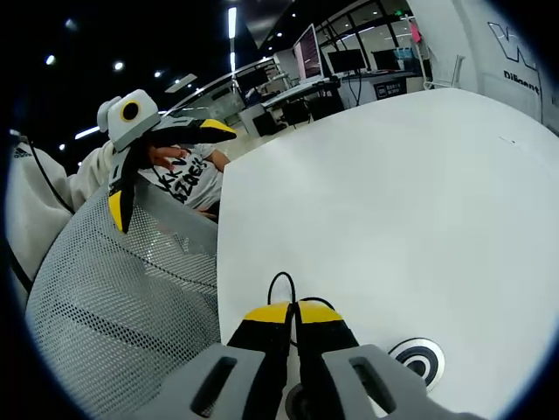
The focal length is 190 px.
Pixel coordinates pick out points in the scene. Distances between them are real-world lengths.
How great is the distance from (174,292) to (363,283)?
0.19 m

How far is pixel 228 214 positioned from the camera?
29.2 centimetres

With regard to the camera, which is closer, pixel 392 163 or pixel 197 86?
pixel 392 163

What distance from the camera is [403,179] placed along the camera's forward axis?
0.640 feet

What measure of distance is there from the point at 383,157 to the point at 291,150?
0.21m

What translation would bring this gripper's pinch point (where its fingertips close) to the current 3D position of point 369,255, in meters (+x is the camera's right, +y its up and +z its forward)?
(0.067, 0.027, 0.022)

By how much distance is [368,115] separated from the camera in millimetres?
411

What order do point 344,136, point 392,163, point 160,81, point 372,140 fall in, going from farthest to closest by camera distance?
1. point 160,81
2. point 344,136
3. point 372,140
4. point 392,163

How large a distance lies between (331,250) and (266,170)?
0.24 meters

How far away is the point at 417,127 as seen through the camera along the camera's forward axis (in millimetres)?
278

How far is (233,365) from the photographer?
0.05m

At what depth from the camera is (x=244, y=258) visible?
0.671ft

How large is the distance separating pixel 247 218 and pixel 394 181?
0.674 ft

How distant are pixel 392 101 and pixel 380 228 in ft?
1.88

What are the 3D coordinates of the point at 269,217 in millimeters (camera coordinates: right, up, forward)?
(-24, -3, 243)

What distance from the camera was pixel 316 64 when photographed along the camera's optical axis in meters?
0.52

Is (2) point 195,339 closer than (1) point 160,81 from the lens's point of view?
Yes

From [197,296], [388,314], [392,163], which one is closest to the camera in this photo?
[388,314]

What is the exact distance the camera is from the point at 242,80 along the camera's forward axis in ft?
9.55

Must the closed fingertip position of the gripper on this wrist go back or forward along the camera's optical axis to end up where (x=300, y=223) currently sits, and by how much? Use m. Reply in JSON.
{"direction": "forward", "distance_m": 0.086}

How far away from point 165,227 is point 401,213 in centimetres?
28.1

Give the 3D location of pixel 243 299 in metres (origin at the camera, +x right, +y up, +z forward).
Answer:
(-0.043, -0.082, 0.163)

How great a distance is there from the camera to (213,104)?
443.3 cm

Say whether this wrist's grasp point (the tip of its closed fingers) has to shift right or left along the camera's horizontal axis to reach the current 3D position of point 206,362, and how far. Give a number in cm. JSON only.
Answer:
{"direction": "left", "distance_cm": 3.2}

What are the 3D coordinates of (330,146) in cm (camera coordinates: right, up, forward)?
(8.4, 13.4, 33.7)

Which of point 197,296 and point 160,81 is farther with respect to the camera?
point 160,81

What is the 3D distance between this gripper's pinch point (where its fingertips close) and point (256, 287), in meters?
0.06
